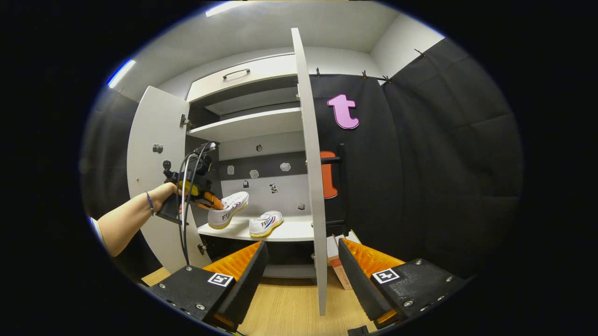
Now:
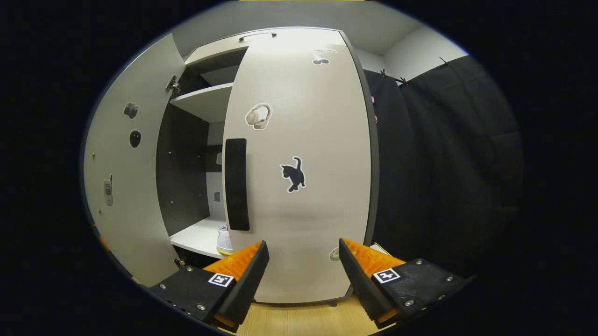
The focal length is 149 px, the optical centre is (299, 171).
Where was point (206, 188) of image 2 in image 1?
[222, 193]
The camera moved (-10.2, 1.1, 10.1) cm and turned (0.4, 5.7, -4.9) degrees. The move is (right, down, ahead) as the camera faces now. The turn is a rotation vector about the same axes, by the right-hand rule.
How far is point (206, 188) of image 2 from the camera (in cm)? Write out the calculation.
Same point in image 1: (222, 193)
Lens distortion: too large to triangulate
Depth ≈ 57.5 cm
